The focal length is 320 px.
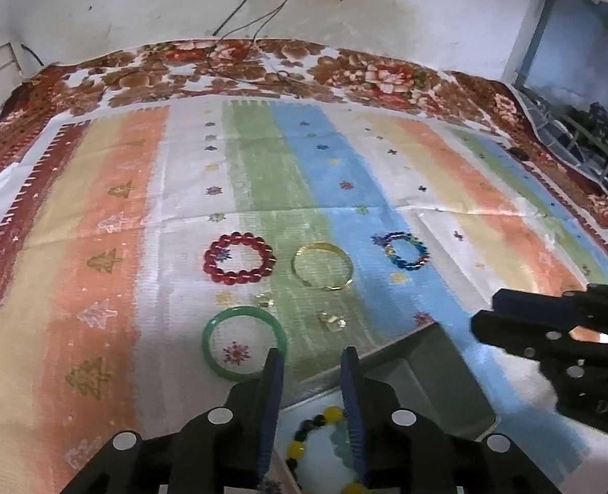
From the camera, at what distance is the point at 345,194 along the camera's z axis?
447 mm

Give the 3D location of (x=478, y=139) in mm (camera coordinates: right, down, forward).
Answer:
(530, -345, 828)

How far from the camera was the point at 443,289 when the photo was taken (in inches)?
13.40

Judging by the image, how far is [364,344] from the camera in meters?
0.277

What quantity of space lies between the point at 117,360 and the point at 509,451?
0.890 feet

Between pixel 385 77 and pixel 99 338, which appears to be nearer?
pixel 99 338

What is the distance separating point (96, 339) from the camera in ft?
0.749

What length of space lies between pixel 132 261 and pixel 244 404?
27.6 cm

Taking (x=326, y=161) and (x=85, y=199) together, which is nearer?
(x=85, y=199)

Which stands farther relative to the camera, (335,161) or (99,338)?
(335,161)

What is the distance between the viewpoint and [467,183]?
0.566 meters

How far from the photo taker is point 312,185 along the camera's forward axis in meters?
0.450

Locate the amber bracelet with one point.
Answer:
(301, 436)

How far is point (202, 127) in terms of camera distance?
0.545m

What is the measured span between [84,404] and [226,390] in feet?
0.403

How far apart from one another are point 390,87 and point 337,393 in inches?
38.42

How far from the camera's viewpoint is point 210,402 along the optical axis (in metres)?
0.215

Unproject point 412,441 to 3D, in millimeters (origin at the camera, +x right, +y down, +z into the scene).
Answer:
(27, 47, 63)
